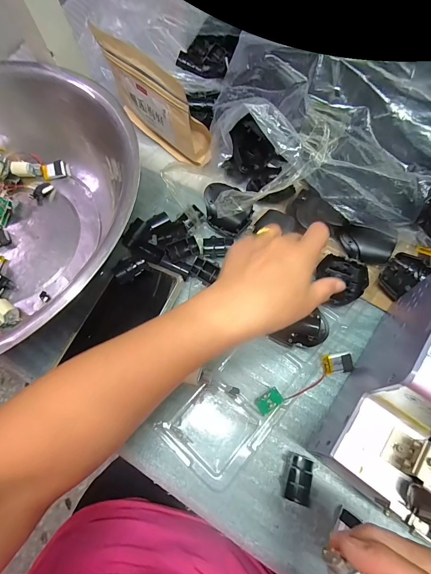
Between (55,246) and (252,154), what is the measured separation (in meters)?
0.29

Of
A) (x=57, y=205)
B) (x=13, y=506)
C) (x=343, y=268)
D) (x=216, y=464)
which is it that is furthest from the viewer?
(x=57, y=205)

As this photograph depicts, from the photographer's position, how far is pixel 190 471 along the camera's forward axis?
0.977 ft

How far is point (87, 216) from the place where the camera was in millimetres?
407

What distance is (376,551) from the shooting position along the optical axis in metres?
0.17

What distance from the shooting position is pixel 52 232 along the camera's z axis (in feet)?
1.32

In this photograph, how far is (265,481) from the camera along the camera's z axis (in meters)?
0.29

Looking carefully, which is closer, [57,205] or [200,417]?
[200,417]

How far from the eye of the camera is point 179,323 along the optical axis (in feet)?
0.79

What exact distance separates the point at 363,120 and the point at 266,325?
27.6 centimetres

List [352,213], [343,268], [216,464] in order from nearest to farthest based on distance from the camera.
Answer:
[216,464], [352,213], [343,268]

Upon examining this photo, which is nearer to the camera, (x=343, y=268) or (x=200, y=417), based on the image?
(x=200, y=417)

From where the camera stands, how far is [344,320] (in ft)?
1.12

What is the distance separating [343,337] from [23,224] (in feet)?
1.39

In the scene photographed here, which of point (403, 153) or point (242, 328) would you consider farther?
point (403, 153)

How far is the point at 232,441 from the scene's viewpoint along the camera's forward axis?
0.30m

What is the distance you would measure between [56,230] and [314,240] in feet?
1.04

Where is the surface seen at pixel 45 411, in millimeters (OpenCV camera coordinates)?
(-117, 86, 217)

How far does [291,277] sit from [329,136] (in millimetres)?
173

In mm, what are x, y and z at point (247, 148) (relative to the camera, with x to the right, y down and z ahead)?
(45, -192, 434)

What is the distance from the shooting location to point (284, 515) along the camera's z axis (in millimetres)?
279

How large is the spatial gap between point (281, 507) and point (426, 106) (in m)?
0.42

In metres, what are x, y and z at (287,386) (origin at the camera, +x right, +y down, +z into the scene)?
(0.073, 0.102, 0.320)
